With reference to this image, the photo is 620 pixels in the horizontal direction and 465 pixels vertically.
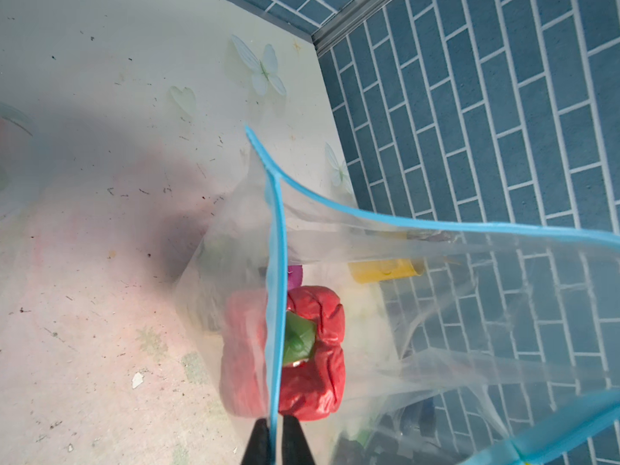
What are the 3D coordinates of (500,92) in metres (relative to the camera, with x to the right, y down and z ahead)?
(0.328, -0.225, 0.580)

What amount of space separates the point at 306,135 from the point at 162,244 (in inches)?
14.04

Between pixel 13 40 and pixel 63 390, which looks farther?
pixel 13 40

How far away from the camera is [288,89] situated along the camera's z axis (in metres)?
0.53

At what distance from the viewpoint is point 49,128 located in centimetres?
22.1

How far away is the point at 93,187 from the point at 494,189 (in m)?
0.65

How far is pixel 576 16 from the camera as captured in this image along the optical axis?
523 millimetres

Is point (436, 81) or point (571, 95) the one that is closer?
point (571, 95)

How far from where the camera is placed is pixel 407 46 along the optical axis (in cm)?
64.0

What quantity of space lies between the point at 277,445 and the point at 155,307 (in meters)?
0.23

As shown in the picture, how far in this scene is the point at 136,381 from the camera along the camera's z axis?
226 mm

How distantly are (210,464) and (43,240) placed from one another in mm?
246

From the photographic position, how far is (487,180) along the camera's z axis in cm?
61.1

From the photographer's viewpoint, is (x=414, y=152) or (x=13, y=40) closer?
(x=13, y=40)

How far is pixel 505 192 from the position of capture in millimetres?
601

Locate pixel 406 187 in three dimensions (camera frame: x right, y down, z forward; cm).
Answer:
(21.0, -8.7, 68.9)

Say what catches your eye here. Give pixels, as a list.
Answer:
- red pepper [319, 337]

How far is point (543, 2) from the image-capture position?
538 millimetres
